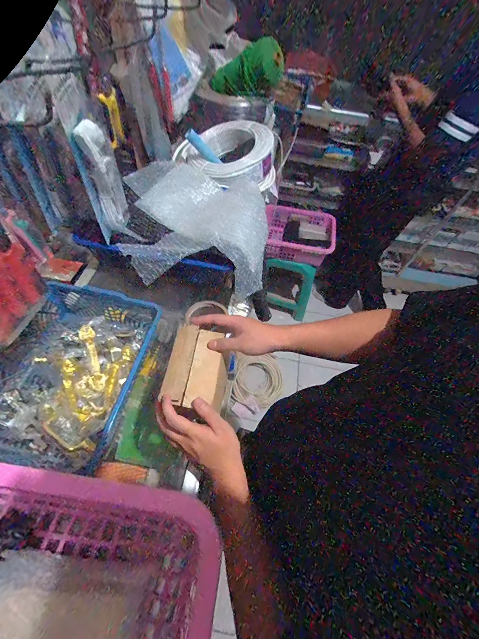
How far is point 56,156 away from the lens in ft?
1.322

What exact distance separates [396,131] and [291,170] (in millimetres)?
510

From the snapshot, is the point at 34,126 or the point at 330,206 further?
the point at 330,206

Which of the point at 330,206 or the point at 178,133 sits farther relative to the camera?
the point at 330,206

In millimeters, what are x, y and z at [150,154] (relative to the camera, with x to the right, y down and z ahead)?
(-251, -465, 738)

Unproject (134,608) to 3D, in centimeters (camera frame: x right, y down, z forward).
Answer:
(-12.9, 35.4, 32.1)

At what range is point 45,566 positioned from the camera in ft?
0.984

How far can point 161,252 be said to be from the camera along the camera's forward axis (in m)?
0.516

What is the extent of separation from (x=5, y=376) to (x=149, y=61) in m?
0.767

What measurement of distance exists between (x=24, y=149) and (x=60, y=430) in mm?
416

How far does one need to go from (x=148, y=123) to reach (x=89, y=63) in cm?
21.2

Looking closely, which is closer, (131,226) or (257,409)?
(131,226)

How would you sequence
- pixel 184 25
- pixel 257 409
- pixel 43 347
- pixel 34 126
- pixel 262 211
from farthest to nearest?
pixel 257 409, pixel 184 25, pixel 262 211, pixel 43 347, pixel 34 126

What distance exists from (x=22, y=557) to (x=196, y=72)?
3.531 feet

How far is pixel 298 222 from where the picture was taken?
4.711ft

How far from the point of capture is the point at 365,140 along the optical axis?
1185 millimetres

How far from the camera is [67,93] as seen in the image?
0.358 m

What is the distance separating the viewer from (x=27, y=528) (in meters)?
0.350

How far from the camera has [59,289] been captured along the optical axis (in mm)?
466

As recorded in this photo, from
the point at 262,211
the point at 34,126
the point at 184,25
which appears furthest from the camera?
the point at 184,25

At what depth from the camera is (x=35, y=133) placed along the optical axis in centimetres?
37.3

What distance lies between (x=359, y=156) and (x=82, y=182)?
51.32 inches

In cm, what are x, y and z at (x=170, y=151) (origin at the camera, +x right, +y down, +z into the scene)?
(-20.6, -50.6, 78.5)
